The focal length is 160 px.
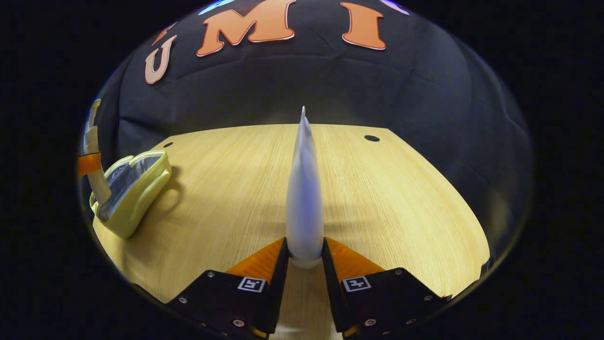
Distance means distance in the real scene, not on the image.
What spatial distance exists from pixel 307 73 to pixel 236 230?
509 millimetres

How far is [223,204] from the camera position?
0.768 ft

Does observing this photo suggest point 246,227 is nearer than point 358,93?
Yes

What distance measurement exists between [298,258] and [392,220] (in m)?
0.170

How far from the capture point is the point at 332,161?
345 mm

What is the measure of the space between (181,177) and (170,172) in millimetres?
37

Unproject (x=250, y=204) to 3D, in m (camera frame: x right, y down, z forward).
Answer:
(-0.085, 0.063, 0.239)

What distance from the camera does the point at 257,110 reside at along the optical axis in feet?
1.669

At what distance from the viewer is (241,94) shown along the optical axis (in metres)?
0.451

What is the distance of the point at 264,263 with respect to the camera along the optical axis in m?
0.092

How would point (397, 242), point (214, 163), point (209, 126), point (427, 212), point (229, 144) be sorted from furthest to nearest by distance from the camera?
point (209, 126), point (229, 144), point (214, 163), point (427, 212), point (397, 242)

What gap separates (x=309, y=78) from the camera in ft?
1.376

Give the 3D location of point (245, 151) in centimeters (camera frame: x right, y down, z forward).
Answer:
(-15.2, -5.6, 39.0)

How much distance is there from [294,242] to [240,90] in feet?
1.777

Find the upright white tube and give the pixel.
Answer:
(304, 198)

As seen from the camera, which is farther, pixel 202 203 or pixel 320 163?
pixel 320 163

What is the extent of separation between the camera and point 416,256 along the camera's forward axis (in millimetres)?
139

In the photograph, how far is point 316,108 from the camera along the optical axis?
506mm
